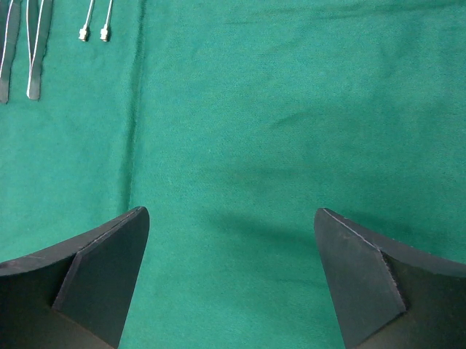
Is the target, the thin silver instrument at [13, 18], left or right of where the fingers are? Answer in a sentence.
To grasp the thin silver instrument at [13, 18], the jaws have to slide left.
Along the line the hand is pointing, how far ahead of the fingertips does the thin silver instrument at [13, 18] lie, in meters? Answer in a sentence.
The approach-axis offset between the TCP and the thin silver instrument at [13, 18] is 0.202 meters.
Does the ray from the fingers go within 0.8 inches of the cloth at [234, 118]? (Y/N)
Y
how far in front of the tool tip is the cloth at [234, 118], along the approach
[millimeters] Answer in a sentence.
The axial distance from the jaws to the cloth at [234, 118] is 85 millimeters.
